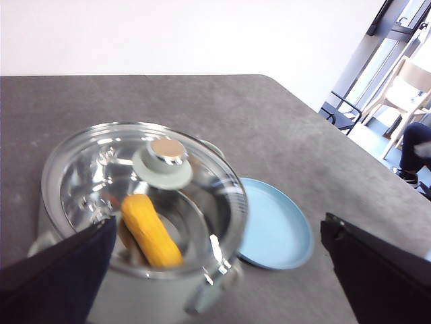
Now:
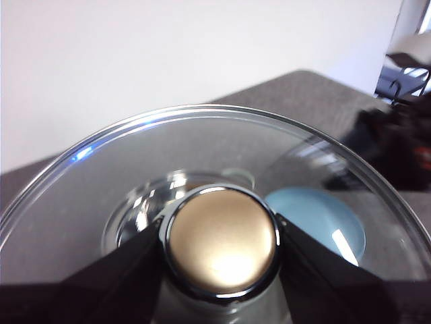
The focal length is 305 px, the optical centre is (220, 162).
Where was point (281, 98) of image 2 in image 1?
[244, 94]
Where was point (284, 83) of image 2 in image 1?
[248, 82]
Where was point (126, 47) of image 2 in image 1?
out of view
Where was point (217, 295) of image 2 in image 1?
moved
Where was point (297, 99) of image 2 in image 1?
[259, 100]
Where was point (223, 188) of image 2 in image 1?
moved
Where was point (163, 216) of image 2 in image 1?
moved
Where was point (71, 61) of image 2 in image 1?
out of view
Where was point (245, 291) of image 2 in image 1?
moved
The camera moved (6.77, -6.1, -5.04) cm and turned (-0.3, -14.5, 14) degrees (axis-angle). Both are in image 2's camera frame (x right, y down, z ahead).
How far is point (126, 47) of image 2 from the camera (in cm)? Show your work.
Match in image 1: out of view, so can't triangulate
Depth by eye: about 76.0 cm
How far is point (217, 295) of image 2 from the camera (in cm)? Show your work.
Match in image 1: it moved, so can't triangulate
Depth by eye: about 8.9 cm
